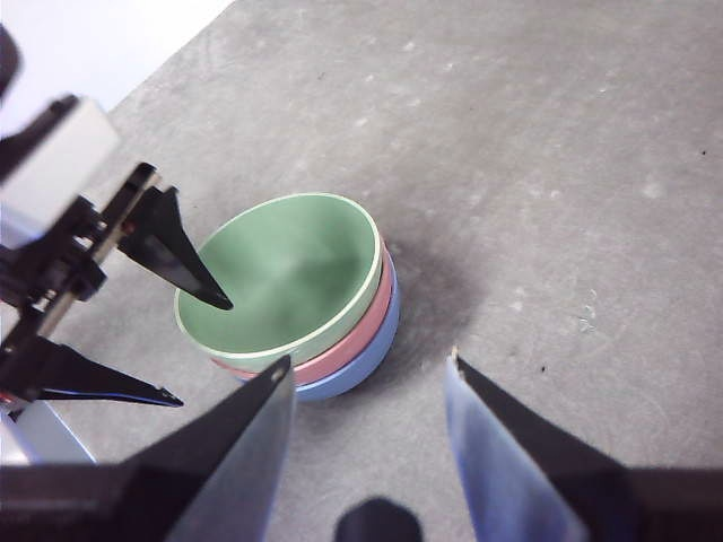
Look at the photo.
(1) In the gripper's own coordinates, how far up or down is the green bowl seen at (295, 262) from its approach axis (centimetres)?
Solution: The gripper should go 7.7 centimetres down.
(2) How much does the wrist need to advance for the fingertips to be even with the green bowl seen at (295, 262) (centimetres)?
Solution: Roughly 28.5 centimetres.
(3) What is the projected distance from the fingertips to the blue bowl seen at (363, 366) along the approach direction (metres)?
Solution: 0.183 metres more.
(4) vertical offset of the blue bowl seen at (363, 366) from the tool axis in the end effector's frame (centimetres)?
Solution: Move 11.4 centimetres down.
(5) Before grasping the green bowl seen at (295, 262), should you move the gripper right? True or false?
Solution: False
